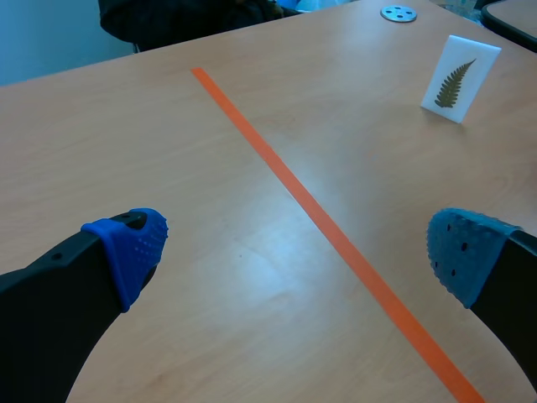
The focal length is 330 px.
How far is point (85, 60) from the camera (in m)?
0.949
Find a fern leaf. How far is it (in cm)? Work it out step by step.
Location: (450, 88)
Opposite edges: (442, 106), (462, 65)
Size in the image = √((462 − 442)² + (106 − 65)²) = 46 px
Physical size ≈ 6.0 cm
Distance = focal length × physical size / size in the image = 330 × 6.0 / 46 = 43.0 cm
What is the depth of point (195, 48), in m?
0.575
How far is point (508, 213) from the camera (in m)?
0.383
